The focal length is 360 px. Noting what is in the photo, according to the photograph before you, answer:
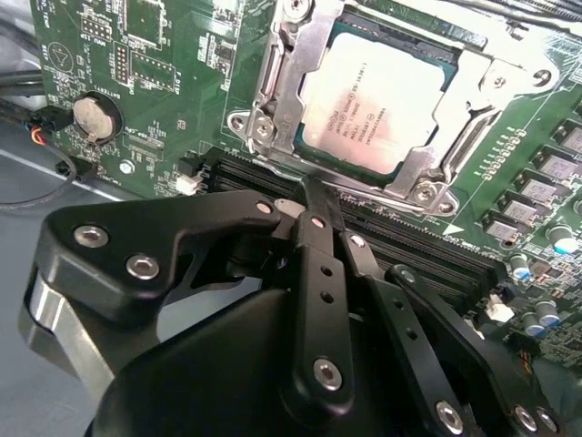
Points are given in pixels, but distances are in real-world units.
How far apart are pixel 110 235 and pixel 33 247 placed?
0.12 m

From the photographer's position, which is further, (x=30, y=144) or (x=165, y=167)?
(x=30, y=144)

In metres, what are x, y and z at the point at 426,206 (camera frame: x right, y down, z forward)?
(0.057, -0.004, 0.149)

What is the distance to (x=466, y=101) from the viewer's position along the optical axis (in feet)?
0.40

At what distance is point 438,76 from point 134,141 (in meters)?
0.14

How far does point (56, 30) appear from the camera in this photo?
0.500ft

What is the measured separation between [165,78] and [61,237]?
10.5cm

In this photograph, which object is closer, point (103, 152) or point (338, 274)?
point (338, 274)

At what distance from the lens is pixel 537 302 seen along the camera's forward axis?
169mm

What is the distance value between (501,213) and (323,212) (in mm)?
71

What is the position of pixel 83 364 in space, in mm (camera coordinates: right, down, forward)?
(-39, 28, 67)

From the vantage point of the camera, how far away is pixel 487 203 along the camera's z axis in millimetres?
147

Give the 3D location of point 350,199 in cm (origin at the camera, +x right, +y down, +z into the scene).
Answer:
(2.8, -0.7, 16.3)

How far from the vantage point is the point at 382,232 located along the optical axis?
0.542ft

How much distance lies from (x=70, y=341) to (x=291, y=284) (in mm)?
49

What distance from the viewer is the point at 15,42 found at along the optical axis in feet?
0.58

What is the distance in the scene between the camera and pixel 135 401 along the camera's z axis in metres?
0.05

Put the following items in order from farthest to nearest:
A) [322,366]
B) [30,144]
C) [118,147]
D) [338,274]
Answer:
[30,144]
[118,147]
[338,274]
[322,366]

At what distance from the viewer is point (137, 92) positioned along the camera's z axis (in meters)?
0.16

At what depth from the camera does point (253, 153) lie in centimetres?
16.0

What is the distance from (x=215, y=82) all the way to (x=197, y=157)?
0.03 m

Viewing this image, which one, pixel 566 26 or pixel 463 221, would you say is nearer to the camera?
pixel 566 26

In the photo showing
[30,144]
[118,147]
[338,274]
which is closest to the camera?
[338,274]
